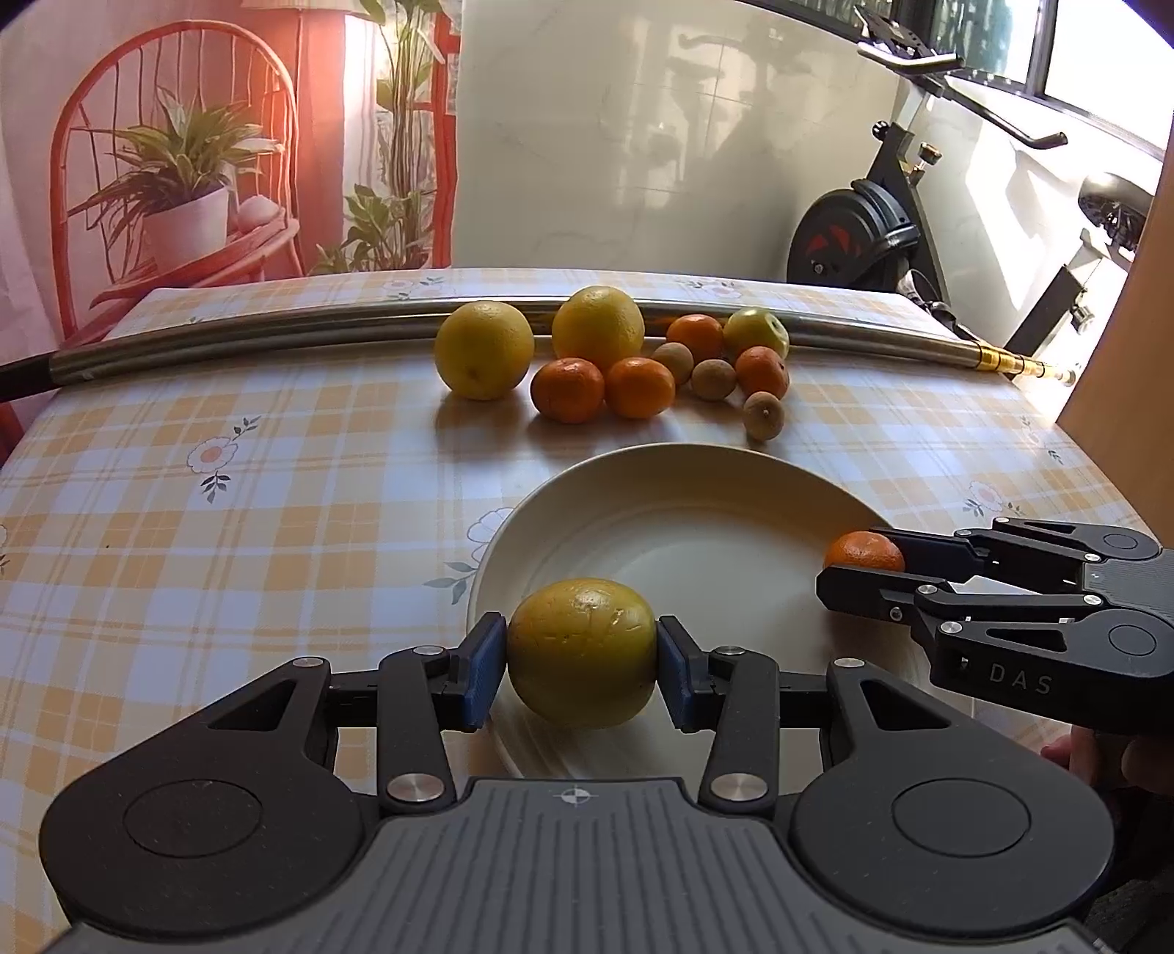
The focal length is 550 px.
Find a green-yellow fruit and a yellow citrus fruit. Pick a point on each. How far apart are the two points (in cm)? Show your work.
Green-yellow fruit: at (752, 326), depth ~ 34.1 cm
Yellow citrus fruit: at (596, 326), depth ~ 30.5 cm
Difference in the image plane ~ 10.7 cm
Depth difference = 34.1 - 30.5 = 3.6 cm
Straight-line distance = sqrt(difference in the image plane**2 + depth difference**2) = sqrt(10.7**2 + 3.6**2) = 11.3 cm
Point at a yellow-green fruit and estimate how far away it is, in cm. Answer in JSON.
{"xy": [580, 643], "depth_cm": 13.0}
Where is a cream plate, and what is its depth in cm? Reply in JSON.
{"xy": [723, 534], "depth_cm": 24.4}
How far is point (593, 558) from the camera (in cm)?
22.5
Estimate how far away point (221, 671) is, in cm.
16.8
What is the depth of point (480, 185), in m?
1.202
